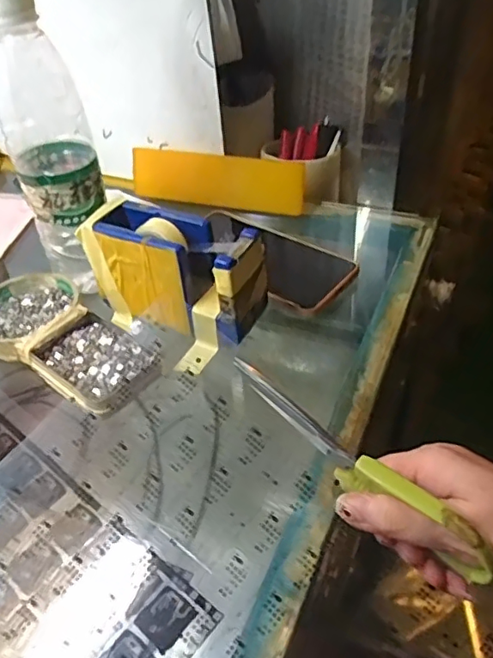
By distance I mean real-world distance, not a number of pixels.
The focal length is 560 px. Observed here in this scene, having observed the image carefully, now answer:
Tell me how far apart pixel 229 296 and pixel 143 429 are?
113mm

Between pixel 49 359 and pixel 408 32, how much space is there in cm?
38.1

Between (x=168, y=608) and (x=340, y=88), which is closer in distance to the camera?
(x=168, y=608)

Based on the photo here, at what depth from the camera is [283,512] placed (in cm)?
29.3

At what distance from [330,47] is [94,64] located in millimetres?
246

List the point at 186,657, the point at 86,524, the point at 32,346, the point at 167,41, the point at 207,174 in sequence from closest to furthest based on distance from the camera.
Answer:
the point at 186,657, the point at 86,524, the point at 32,346, the point at 167,41, the point at 207,174

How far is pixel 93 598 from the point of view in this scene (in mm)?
292

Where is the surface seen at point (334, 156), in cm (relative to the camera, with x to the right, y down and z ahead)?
(9.1, -17.9, 58.2)

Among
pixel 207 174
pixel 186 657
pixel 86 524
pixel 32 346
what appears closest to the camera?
pixel 186 657

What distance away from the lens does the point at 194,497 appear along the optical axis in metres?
0.299

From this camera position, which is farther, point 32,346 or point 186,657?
point 32,346

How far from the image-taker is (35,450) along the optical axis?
0.365 m

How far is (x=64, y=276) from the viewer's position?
47.8 centimetres

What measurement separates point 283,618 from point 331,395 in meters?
0.386

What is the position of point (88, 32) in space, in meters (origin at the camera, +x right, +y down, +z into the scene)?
(-0.156, -0.293, 0.552)

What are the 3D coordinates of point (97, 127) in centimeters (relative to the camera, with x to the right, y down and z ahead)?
(-16.8, -22.7, 63.0)

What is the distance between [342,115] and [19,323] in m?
0.417

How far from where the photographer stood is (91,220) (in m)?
0.417

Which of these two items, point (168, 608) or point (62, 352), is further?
point (62, 352)

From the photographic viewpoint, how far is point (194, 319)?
1.366 ft

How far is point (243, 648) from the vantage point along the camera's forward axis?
267mm

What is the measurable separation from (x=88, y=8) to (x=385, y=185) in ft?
1.160

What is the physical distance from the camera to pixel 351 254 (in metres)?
0.582
